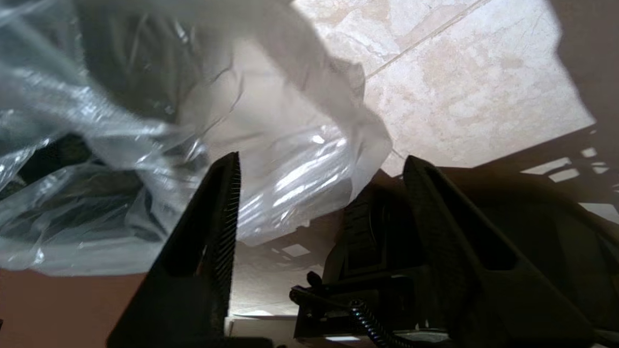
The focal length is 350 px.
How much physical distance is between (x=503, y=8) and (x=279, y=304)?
125.5 centimetres

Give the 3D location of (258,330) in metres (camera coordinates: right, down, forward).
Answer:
(-0.229, 0.701, 1.527)

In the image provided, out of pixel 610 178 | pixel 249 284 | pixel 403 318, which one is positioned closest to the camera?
pixel 403 318

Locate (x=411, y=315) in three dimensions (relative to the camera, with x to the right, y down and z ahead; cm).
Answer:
(12.2, 16.9, 41.4)

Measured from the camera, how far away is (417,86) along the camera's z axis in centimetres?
42.6

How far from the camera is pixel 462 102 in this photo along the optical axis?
0.438 metres

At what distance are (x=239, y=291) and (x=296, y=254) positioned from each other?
492mm

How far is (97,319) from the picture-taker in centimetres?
71.0

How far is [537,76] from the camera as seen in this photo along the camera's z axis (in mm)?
396

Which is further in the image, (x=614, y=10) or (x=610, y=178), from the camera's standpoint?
(x=610, y=178)

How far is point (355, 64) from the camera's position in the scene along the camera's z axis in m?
0.412

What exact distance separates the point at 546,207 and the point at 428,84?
0.291 m

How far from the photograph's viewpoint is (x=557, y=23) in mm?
345

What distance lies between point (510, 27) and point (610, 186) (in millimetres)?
356

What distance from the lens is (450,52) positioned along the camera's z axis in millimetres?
384

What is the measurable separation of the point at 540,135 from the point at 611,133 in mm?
80

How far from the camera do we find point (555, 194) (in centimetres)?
56.6

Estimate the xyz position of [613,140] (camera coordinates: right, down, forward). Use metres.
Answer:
(0.394, -0.044, 0.459)

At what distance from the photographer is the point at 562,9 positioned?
13.15 inches

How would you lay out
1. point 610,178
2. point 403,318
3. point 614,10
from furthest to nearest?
point 610,178, point 403,318, point 614,10

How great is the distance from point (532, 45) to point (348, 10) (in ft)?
0.637

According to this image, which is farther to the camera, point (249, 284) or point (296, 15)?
point (249, 284)

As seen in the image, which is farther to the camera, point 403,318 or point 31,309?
point 31,309
